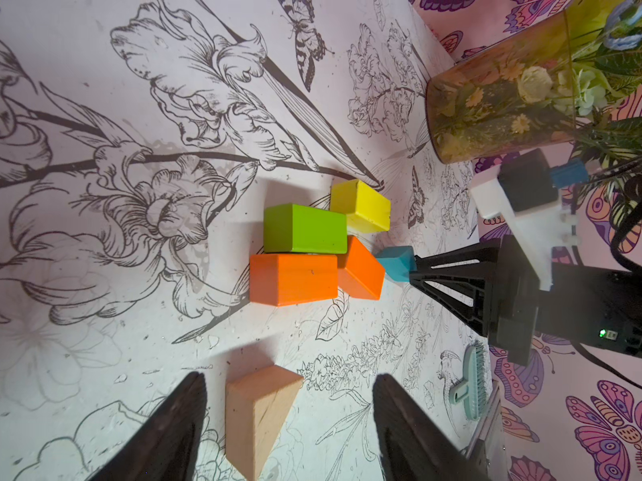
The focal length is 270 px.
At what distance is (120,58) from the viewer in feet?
0.413

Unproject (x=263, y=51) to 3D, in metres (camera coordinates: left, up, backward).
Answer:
(0.044, 0.136, -0.200)

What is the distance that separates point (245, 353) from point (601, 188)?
751 millimetres

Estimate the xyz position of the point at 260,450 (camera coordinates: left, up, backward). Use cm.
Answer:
(3.4, -10.8, -14.7)

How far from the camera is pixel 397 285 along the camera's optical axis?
34.9 cm

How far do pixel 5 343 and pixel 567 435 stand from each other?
0.942 m

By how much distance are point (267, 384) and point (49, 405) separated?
10.2cm

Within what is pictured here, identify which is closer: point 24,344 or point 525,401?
point 24,344

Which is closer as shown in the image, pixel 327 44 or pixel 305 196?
pixel 305 196

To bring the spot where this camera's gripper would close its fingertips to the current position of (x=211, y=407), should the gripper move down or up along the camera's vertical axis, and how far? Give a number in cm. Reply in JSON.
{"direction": "down", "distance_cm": 4.4}

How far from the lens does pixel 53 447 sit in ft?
0.331

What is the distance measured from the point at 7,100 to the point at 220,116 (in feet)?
0.322

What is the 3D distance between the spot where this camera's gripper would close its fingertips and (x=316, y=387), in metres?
0.146

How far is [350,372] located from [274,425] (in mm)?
121

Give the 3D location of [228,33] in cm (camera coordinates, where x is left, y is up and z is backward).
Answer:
(6.3, 13.3, -17.6)

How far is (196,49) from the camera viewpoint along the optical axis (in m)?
0.158

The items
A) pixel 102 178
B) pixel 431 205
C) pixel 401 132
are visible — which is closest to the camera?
pixel 102 178

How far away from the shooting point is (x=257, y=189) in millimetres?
189

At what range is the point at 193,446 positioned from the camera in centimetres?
8.1

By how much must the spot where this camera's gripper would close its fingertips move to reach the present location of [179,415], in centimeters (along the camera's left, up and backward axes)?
(2.8, 0.5, 2.6)

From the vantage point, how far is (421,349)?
0.393 metres

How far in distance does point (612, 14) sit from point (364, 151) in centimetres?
31.4

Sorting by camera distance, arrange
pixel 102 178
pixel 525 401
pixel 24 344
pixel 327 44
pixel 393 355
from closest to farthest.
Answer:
1. pixel 24 344
2. pixel 102 178
3. pixel 327 44
4. pixel 393 355
5. pixel 525 401

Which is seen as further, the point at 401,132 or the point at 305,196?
the point at 401,132

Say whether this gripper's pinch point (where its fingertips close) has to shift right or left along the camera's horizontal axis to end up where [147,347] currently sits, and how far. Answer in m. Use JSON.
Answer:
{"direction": "left", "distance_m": 0.078}

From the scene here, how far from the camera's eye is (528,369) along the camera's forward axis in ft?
2.282

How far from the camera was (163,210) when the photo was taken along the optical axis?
0.455 ft
